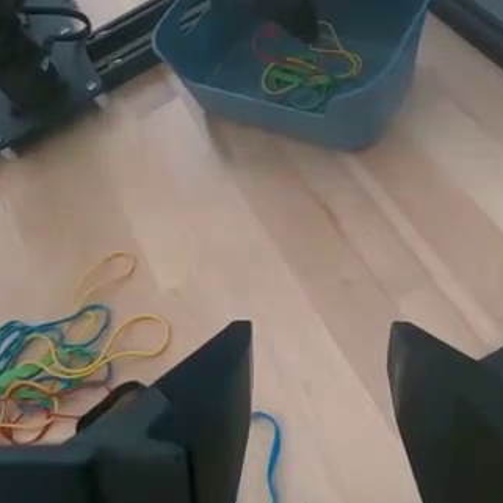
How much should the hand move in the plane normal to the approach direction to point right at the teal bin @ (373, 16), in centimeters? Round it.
8cm to the right; 10cm up
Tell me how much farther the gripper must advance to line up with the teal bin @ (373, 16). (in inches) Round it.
roughly 15in
